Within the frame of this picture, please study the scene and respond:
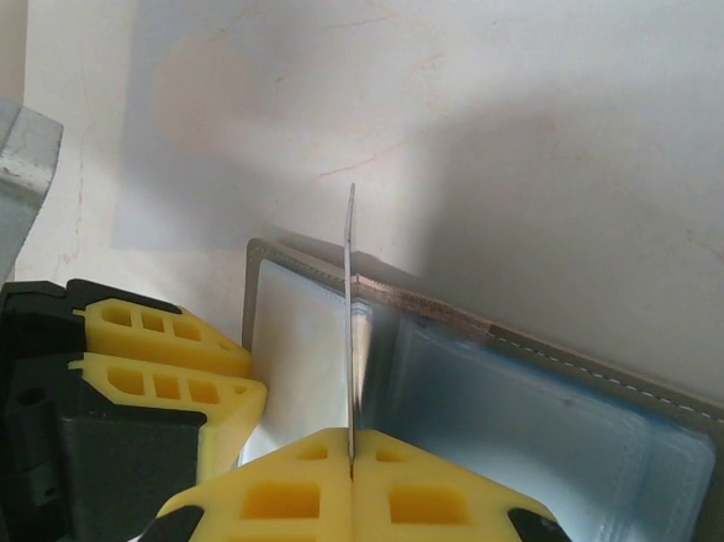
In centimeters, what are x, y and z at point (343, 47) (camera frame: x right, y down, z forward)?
(-0.6, -7.2, 15.7)

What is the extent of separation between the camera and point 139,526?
0.14 m

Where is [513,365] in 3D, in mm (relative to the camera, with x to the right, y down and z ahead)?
(35, 22, 111)

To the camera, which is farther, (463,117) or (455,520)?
(463,117)

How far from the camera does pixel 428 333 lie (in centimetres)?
12.8

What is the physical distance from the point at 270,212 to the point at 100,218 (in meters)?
0.19

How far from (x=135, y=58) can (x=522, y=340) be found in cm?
27.1

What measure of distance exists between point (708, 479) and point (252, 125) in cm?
17.7

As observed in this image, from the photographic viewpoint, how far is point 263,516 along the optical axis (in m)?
0.07

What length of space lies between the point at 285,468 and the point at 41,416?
7.7cm

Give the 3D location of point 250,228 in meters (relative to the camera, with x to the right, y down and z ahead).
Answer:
(-0.044, -0.017, 0.192)

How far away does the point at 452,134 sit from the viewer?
5.05 inches

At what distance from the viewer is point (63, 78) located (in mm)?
373

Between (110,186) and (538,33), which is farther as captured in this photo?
(110,186)

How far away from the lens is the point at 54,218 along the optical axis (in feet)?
1.29

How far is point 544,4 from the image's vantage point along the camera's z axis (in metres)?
0.11

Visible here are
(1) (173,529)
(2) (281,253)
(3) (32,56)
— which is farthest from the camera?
(3) (32,56)

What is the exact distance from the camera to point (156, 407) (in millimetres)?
128

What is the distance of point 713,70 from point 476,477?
0.08 metres

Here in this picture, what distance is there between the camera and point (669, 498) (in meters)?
0.09

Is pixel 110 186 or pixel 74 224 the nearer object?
pixel 110 186

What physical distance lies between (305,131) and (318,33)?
0.03m

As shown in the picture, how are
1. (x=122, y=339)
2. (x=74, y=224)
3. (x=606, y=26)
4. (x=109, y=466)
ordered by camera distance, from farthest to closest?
1. (x=74, y=224)
2. (x=122, y=339)
3. (x=109, y=466)
4. (x=606, y=26)
